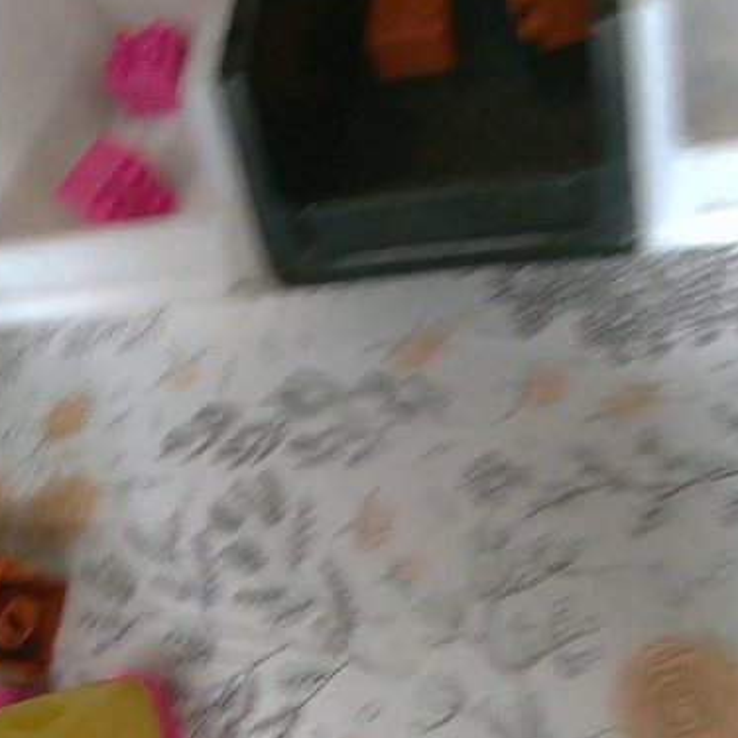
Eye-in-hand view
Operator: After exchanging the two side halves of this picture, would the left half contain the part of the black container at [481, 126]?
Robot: yes
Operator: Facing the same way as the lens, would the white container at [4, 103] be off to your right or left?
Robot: left
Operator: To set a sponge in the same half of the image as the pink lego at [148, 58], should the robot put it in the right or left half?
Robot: left
